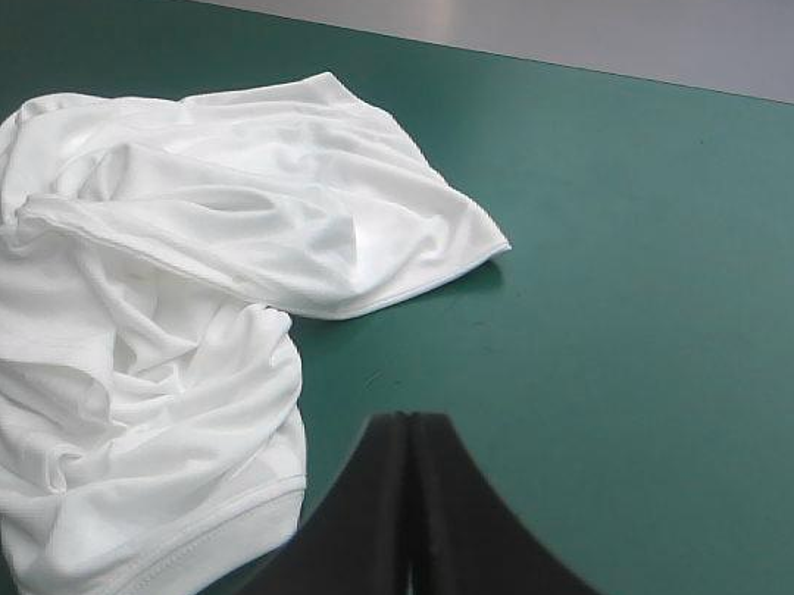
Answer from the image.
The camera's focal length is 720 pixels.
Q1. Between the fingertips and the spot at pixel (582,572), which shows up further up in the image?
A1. The fingertips

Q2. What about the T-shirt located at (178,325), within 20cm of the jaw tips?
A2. Nope

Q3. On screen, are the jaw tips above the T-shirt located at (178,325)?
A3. Nope

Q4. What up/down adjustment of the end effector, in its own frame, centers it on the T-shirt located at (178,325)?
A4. Down: 8.1cm

